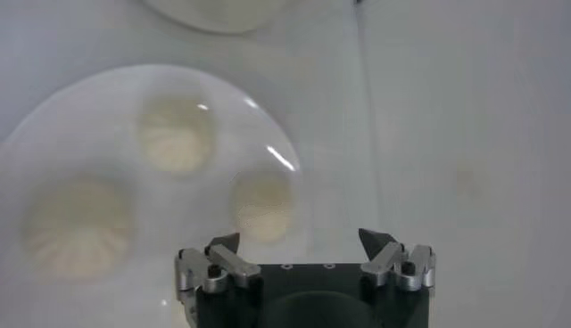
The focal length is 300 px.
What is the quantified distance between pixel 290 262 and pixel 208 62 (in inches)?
10.69

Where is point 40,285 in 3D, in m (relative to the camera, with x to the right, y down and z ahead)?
(-0.204, 0.096, 0.241)

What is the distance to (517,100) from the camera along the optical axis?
0.377 m

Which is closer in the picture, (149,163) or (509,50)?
(149,163)

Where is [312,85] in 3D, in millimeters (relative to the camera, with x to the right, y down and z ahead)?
(39, -130, 452)

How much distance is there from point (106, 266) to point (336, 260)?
0.293 metres

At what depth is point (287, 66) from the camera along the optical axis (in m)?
0.430

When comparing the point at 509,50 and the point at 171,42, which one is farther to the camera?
the point at 509,50

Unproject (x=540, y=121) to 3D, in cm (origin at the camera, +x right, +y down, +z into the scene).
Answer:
(31.1, -5.9, 35.8)

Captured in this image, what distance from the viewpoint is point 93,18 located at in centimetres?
29.7

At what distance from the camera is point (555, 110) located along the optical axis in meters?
0.346

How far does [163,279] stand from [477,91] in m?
0.469

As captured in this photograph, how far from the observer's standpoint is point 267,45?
1.360 ft

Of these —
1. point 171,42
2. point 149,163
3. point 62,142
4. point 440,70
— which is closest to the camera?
point 62,142

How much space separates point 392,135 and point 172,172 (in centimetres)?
37.8

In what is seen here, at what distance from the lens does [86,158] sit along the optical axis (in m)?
0.270

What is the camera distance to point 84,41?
0.948ft

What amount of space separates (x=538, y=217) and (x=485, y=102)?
0.538 ft

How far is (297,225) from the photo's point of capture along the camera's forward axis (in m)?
0.390

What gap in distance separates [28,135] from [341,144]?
376 mm

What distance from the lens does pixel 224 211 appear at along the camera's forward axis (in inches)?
13.49

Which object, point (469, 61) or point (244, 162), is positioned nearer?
point (244, 162)

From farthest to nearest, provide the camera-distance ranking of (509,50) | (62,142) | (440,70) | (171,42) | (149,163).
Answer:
(440,70)
(509,50)
(171,42)
(149,163)
(62,142)
